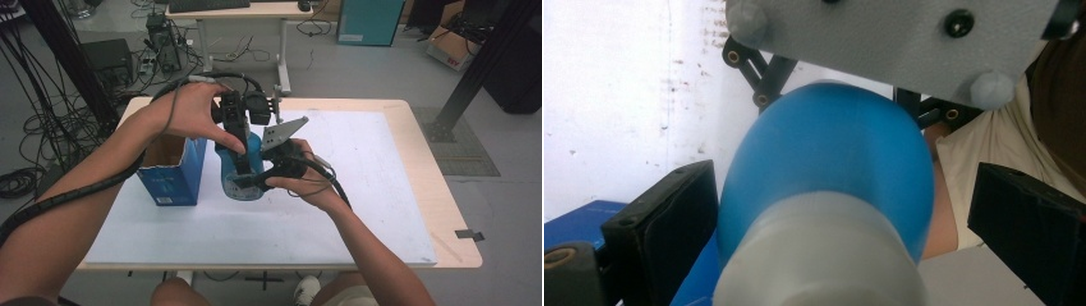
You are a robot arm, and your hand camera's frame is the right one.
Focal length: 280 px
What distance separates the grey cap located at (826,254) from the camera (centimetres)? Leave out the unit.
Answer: 4.9
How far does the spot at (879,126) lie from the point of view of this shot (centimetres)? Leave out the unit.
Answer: 8.3
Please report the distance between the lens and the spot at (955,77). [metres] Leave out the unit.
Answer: 0.078
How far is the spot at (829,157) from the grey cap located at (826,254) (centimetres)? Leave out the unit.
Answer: 3.1
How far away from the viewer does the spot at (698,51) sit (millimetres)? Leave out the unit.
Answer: 305
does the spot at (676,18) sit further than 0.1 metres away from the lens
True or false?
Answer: true
